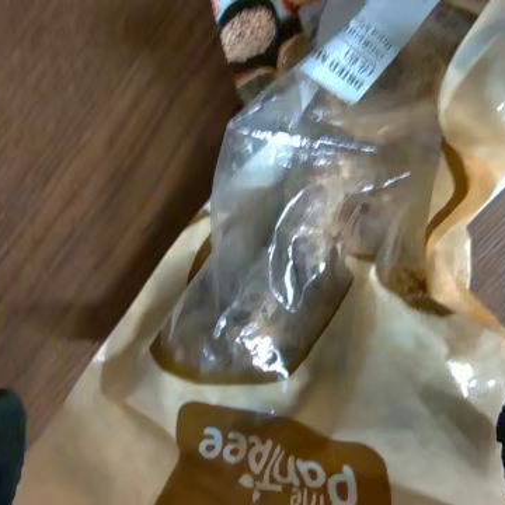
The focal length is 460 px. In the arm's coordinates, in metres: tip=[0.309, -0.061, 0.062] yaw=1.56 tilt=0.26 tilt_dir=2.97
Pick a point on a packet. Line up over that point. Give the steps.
Packet: at (296, 380)
Going straight down, the gripper lands at: (268, 345)
Error right in the picture ≈ 0.007 m
Error up in the picture ≈ -0.010 m
Picture right, in the arm's axes = (cos(yaw), sin(yaw)) = (cos(1.56), sin(1.56)) = (0.011, 1.000)
Picture up, in the arm's axes = (-sin(yaw), cos(yaw)) = (-1.000, 0.011)
Move = error right · picture right + error up · picture up = 0.007 · (0.011, 1.000) + (-0.010) · (-1.000, 0.011) = (0.010, 0.007) m
New position = tip + move = (0.309, -0.061) + (0.010, 0.007) = (0.319, -0.054) m
Length of the move = √(0.010² + 0.007²) = 0.012 m
Lined up already (within 0.02 m)? 0.012 < 0.02, so yes
